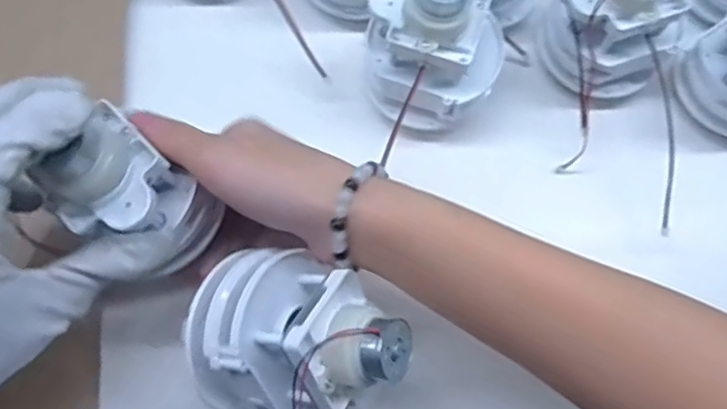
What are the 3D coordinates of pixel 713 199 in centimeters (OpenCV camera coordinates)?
(19.6, -0.3, 34.2)

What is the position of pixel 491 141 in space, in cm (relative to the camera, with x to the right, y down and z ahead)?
(7.2, -3.5, 34.9)

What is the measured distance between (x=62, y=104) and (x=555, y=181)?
0.25 m

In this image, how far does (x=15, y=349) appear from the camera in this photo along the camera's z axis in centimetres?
23.8

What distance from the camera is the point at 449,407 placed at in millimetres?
301

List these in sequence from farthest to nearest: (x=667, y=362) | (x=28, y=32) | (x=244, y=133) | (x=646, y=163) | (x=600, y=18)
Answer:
(x=28, y=32)
(x=646, y=163)
(x=600, y=18)
(x=244, y=133)
(x=667, y=362)

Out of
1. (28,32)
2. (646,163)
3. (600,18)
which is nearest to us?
(600,18)

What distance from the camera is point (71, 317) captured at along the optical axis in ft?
0.82

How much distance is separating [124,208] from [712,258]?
29.8cm

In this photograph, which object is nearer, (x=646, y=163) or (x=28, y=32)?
(x=646, y=163)

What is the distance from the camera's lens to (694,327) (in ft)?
0.71

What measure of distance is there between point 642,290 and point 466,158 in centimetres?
14.2

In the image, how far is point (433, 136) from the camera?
34.4 cm

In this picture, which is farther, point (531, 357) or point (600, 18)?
point (600, 18)

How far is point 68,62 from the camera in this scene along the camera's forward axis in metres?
0.51

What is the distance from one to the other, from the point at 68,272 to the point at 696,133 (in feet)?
1.06

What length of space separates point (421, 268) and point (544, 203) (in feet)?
0.44

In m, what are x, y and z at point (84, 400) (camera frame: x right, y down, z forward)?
(-0.133, 0.094, 0.310)

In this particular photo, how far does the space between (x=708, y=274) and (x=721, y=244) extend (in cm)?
1.8

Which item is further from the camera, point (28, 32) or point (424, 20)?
point (28, 32)

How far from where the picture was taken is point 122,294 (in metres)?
0.30

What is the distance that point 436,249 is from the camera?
0.797ft

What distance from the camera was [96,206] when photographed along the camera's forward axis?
247 mm
